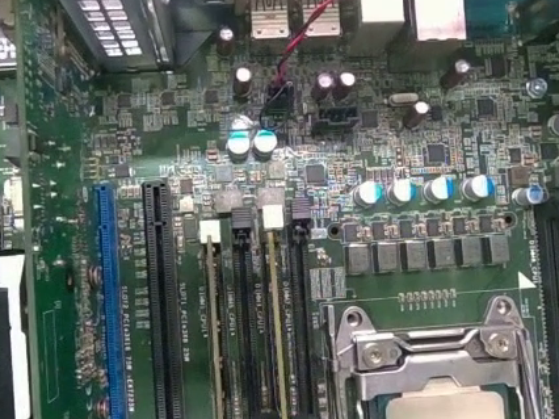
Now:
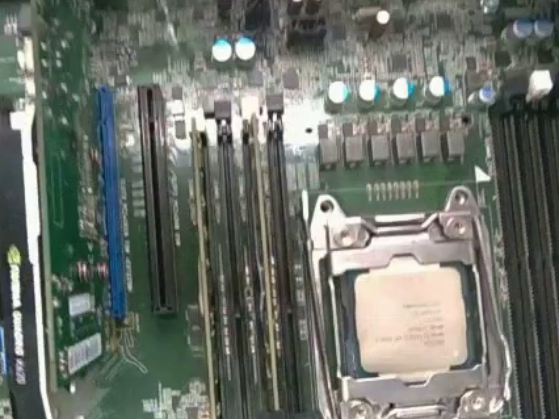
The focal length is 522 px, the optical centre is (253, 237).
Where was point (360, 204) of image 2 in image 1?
[391, 314]
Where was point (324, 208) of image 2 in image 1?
[352, 320]
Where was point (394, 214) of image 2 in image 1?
[429, 328]
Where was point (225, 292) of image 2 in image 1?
[239, 415]
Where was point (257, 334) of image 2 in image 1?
out of view
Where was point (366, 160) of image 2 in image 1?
[399, 266]
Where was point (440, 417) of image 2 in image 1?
out of view
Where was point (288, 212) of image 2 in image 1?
[311, 324]
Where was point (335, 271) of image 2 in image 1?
[364, 395]
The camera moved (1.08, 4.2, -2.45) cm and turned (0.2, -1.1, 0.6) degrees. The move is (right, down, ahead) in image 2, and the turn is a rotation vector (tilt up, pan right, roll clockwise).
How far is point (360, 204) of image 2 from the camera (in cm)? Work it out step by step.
Match in image 1: (391, 314)
Lens distortion: small
Without the rotation = (391, 314) rotated by (-0.2, 1.1, -0.6) degrees = (403, 315)
Shift in y = 315 - 204 = 111 px
Pixels from centre = 315 - 237 = 78 px
Depth = (focal length × move down - pixels from centre × move ahead) / shift = (522 × 4.2 - 78 × (-2.45)) / 111 = (2192.4 - (-191.1)) / 111 = 2383.5 / 111 = 21.5 cm
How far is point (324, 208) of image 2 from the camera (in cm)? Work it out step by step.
Match in image 1: (352, 320)
Lens distortion: small
Without the rotation = (352, 320) rotated by (-0.2, 1.1, -0.6) degrees = (363, 321)
Shift in y = 321 - 208 = 113 px
Pixels from centre = 321 - 237 = 84 px
Depth = (focal length × move down - pixels from centre × move ahead) / shift = (522 × 4.2 - 84 × (-2.45)) / 113 = (2192.4 - (-205.8)) / 113 = 2398.2 / 113 = 21.2 cm
